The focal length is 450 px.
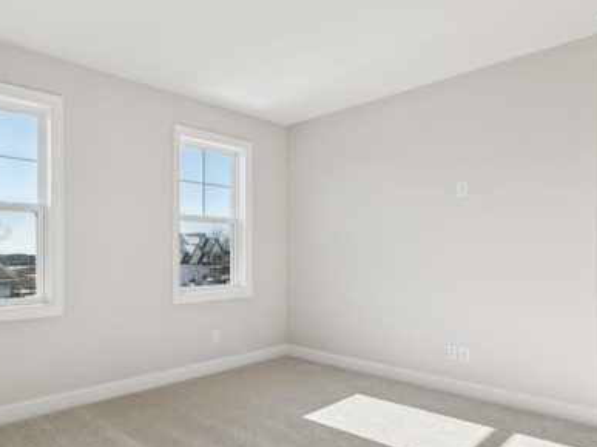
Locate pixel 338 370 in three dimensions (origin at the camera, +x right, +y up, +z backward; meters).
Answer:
(0.38, -1.49, -4.55)

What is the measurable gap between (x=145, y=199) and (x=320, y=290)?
215 cm

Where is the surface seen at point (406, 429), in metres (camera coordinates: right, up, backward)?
(0.71, -1.40, -3.11)

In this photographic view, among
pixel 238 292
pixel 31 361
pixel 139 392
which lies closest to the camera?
pixel 31 361

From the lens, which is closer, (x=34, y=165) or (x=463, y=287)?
(x=34, y=165)

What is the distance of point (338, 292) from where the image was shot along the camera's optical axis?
4795 mm

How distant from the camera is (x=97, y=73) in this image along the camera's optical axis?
11.6ft

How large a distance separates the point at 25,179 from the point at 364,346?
342 cm

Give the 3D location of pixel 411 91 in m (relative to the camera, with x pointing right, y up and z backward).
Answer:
(0.96, 1.16, -4.42)

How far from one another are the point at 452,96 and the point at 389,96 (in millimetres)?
594

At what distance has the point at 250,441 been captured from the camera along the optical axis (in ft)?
9.04

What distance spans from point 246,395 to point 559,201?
277 centimetres

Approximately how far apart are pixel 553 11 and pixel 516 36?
31cm

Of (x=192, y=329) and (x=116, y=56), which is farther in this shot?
(x=192, y=329)

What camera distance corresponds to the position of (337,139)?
491 centimetres

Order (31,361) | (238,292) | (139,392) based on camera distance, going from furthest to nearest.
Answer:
1. (238,292)
2. (139,392)
3. (31,361)

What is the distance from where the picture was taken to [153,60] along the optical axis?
11.3 feet

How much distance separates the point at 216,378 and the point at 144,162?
2.10 m

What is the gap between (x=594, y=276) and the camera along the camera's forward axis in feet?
11.4

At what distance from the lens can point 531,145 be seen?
3.78 metres

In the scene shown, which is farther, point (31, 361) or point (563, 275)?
point (563, 275)

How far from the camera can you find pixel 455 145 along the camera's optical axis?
415cm

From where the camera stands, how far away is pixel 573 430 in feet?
10.7
